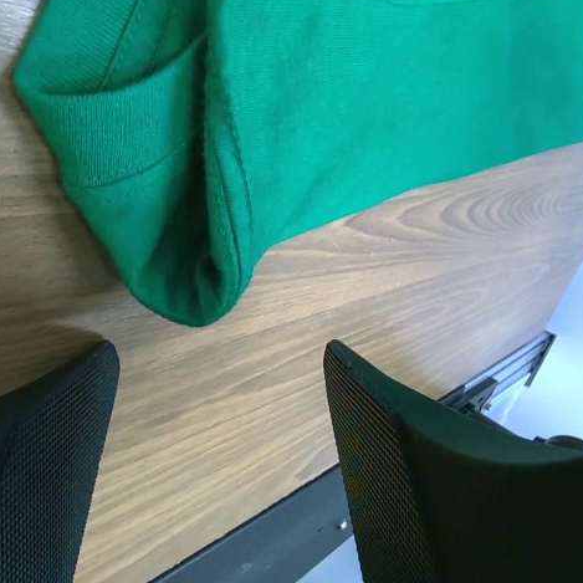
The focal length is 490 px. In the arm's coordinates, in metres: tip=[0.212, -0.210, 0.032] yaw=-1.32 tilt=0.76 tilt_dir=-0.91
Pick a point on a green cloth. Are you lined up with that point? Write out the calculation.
Green cloth: at (218, 122)
Spot straight below the gripper: (171, 317)
Gap right in the image ≈ 0.002 m
Gap up in the image ≈ 0.069 m
Image right, in the arm's axes = (cos(yaw), sin(yaw)) = (cos(-1.32), sin(-1.32)) = (0.248, -0.969)
Image up, in the arm's axes = (-sin(yaw), cos(yaw)) = (0.969, 0.248)
Move = gap right × image right + gap up × image up = 0.002 × (0.248, -0.969) + 0.069 × (0.969, 0.248) = (0.067, 0.015) m
Goal = tip + move = (0.212, -0.210) + (0.067, 0.015) = (0.279, -0.195) m
Length of the move = √(0.067² + 0.015²) = 0.069 m
Lined up (within 0.02 m)? 0.069 ≥ 0.02, so no
